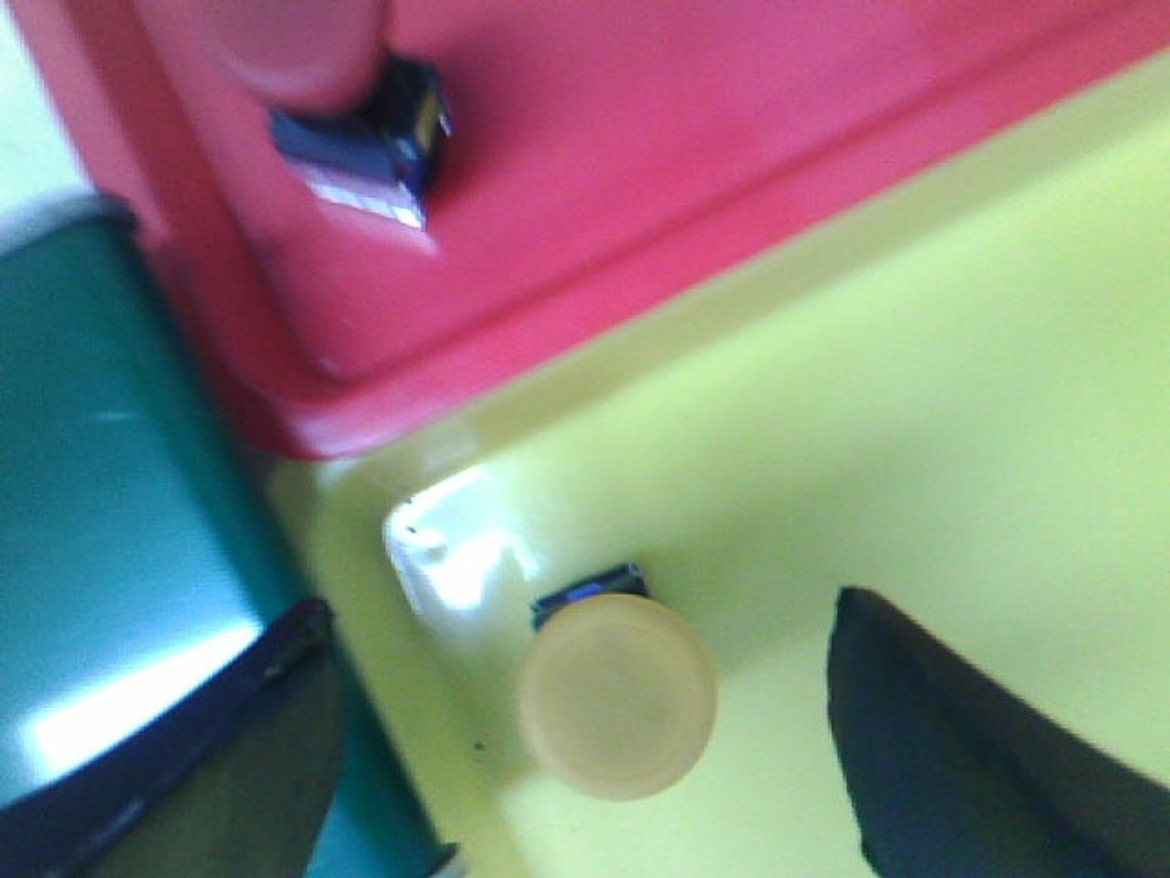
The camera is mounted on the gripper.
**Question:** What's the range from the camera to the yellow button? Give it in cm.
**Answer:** In camera coordinates, the yellow button has a depth of 17.3cm.

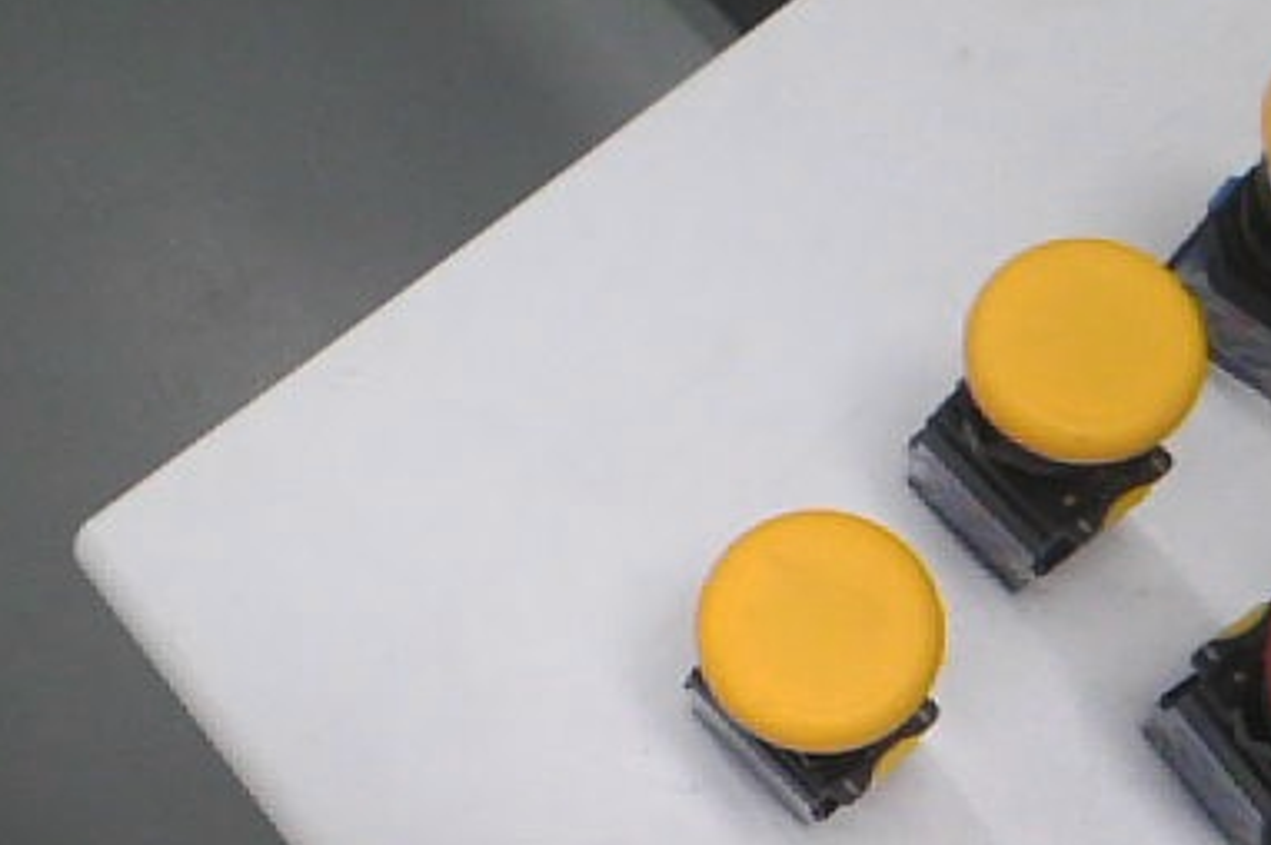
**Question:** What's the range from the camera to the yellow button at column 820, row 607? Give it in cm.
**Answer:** In camera coordinates, the yellow button at column 820, row 607 has a depth of 24.8cm.

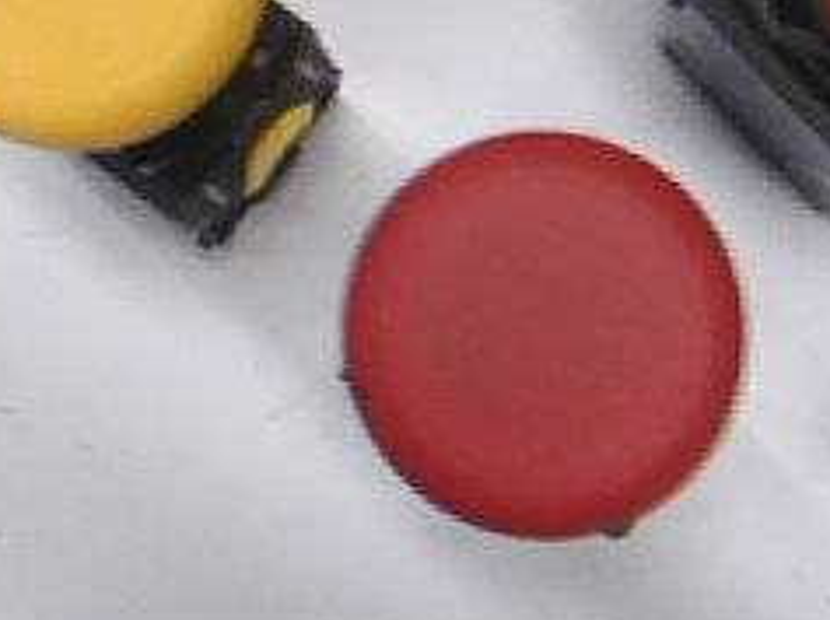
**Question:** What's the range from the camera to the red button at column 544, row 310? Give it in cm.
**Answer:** In camera coordinates, the red button at column 544, row 310 has a depth of 16.0cm.

